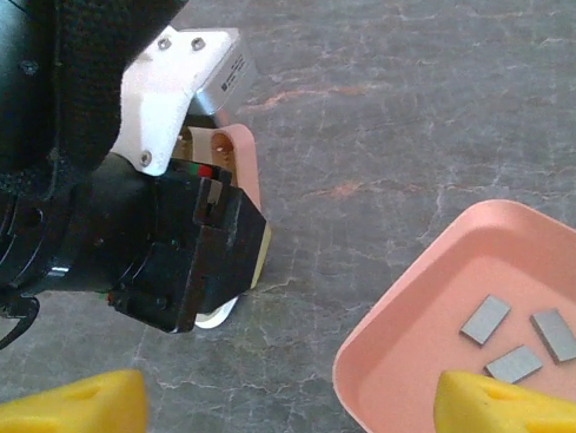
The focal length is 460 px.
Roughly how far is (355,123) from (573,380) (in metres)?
0.21

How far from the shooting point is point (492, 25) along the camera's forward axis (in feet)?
1.24

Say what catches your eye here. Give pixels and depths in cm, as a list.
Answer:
- staples (517, 362): 21.6 cm

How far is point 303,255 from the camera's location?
0.28 m

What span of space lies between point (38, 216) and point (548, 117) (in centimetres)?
31.2

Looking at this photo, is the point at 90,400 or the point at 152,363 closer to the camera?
the point at 90,400

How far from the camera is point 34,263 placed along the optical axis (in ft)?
0.47

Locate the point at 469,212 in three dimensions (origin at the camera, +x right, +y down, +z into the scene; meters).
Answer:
(0.090, -0.002, 0.227)

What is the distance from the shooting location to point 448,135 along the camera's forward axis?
318mm

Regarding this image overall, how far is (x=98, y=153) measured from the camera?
119 millimetres

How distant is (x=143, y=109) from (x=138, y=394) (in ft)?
0.41

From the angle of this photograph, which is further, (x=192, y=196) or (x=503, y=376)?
(x=503, y=376)

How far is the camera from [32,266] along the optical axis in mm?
143

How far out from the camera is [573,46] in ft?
1.13

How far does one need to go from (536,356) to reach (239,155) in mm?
177

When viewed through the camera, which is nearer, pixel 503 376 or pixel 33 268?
pixel 33 268

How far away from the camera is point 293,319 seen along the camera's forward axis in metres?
0.26

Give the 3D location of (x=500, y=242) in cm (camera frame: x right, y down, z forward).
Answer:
(11.2, 1.4, 24.2)
